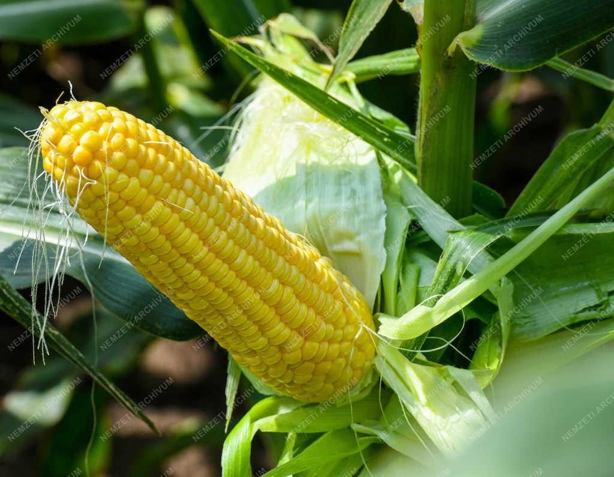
Find the distance between the corn cob at pixel (212, 251) and the long green leaf at pixel (334, 108). Reply in plain English. I'd say 11.5 cm.
Is the green husk leaf at pixel (312, 179) more than 3 cm in width? Yes
What gripper opening do I need for the corn cob at pixel (212, 251)? Reply in plain English. roughly 5.1 cm
The length of the corn cob at pixel (212, 251) is what? Reply in plain English. Approximately 16.6 cm.
What's the distance from my viewpoint to the green husk leaf at pixel (312, 179)? Reply in plain English. Roughly 50.8 cm from the viewpoint.
